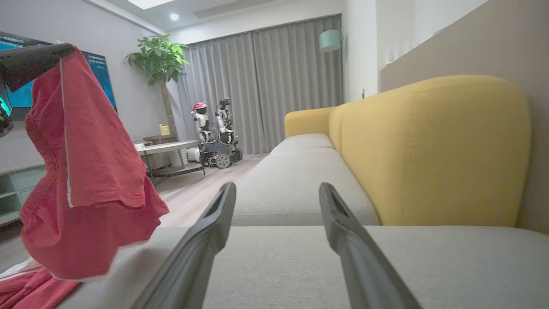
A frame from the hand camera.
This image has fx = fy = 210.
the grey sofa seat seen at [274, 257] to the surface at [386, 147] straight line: 0.430 metres
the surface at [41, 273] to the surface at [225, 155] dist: 2.768 metres
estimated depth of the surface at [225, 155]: 3.055 metres
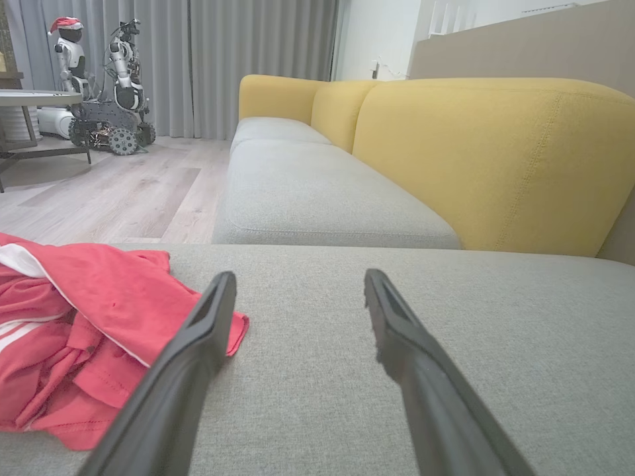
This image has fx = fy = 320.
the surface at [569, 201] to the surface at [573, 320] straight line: 0.423 metres
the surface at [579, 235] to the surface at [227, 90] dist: 3.440 metres
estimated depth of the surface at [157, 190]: 1.792 metres
